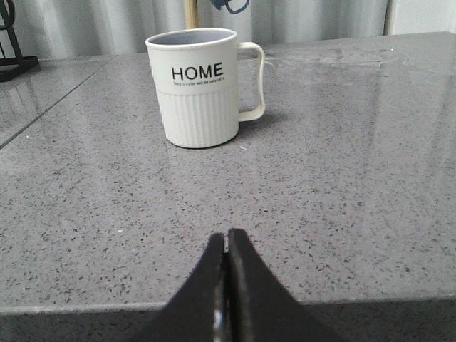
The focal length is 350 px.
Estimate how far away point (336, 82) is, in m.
0.481
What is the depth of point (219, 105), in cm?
31.8
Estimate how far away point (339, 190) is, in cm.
25.9
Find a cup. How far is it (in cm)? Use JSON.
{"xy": [194, 62], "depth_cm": 29.1}
